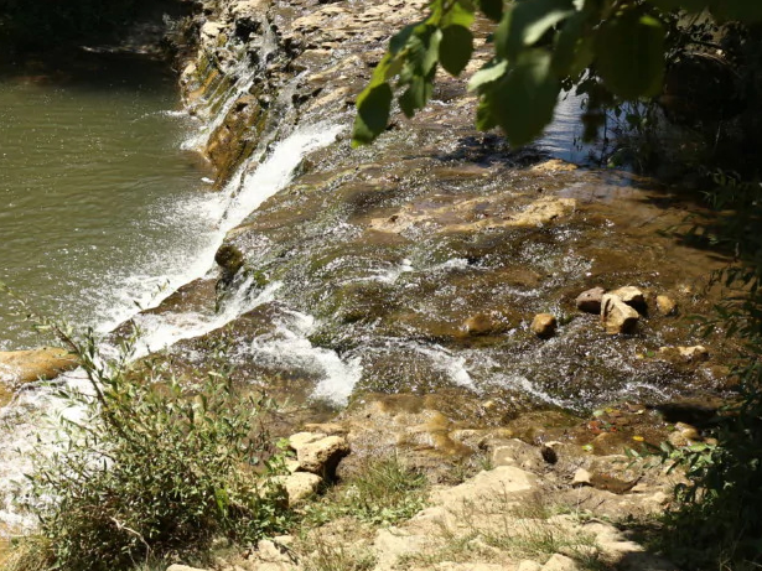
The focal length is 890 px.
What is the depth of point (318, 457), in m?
4.430
